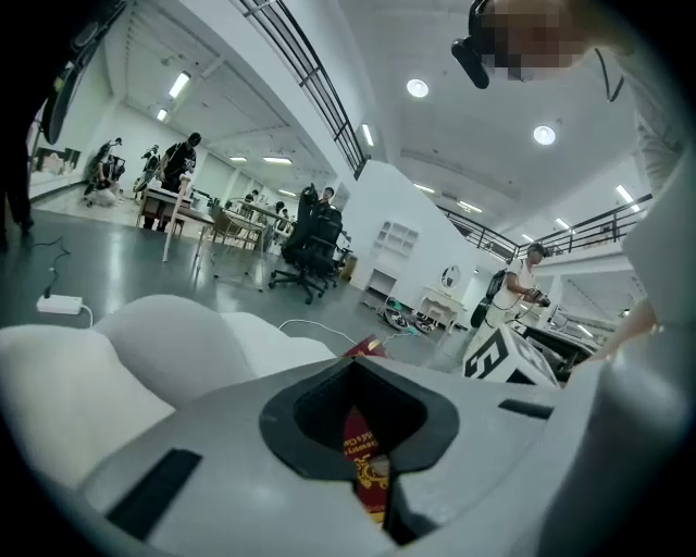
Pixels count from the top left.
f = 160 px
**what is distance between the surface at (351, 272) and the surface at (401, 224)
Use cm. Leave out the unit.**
180

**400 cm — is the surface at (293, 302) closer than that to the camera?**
Yep

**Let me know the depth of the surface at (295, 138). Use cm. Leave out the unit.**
293

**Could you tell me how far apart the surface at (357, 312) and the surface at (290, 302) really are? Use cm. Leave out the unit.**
92

